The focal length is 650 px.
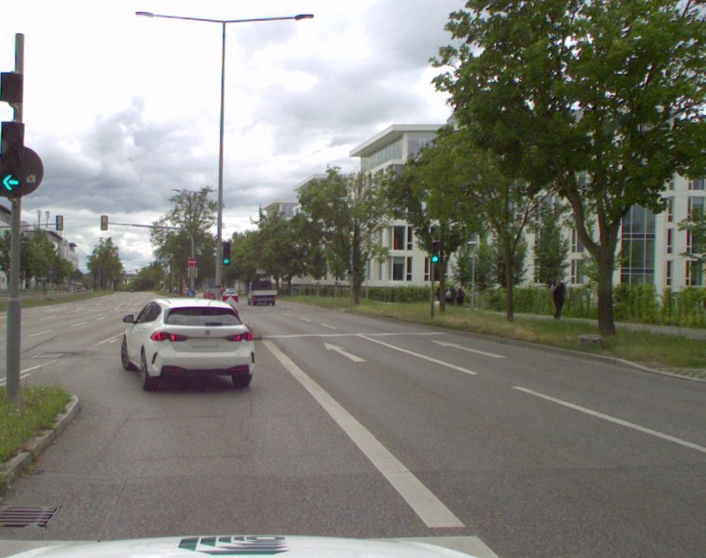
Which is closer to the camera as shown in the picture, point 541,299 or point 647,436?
point 647,436

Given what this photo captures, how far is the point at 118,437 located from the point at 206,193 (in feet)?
190

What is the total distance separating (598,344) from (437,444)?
398 inches

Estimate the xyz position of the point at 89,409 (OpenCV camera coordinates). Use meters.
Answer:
(-3.70, 1.80, 8.52)

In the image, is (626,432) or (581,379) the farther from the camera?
(581,379)

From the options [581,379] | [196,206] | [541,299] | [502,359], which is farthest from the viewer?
[196,206]

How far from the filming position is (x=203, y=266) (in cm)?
4905

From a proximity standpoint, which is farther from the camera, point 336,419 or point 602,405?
point 602,405

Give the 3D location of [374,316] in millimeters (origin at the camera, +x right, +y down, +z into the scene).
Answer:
(749, 1874, 34218)

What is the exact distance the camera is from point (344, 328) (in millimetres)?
25909

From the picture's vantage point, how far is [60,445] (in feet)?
20.6

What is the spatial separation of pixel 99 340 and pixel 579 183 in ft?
54.2

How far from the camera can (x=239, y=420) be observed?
26.1 ft

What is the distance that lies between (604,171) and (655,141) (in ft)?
5.01

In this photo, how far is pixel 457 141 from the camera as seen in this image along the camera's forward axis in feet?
64.9

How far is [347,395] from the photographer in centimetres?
984

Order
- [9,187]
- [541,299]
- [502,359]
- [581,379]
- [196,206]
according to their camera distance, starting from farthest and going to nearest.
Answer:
[196,206]
[541,299]
[502,359]
[581,379]
[9,187]

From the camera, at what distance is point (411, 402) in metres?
9.40

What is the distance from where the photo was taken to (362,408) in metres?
8.61

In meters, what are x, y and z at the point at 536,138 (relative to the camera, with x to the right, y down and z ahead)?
(4.85, -3.87, 19.70)

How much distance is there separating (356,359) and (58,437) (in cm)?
889

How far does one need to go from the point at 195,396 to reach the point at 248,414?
1.69 metres

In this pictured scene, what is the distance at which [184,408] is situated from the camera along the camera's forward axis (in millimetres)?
8624
